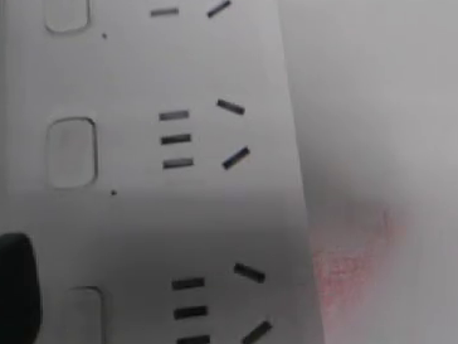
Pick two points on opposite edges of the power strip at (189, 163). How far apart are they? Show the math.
True size ≈ 7.3 cm
Opposite edges: (6, 165), (298, 162)
Apparent size = sqrt((298 - 6)^2 + (165 - 162)^2) = 292 px
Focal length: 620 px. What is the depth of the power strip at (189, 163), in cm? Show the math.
Distance = focal length * true size / apparent size = 620 * 7.3 / 292 = 15.5 cm
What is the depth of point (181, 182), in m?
0.15
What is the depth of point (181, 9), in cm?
16.8
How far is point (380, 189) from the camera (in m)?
0.19
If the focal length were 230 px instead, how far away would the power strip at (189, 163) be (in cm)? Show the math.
Distance = focal length * true size / apparent size = 230 * 7.3 / 292 = 5.8 cm
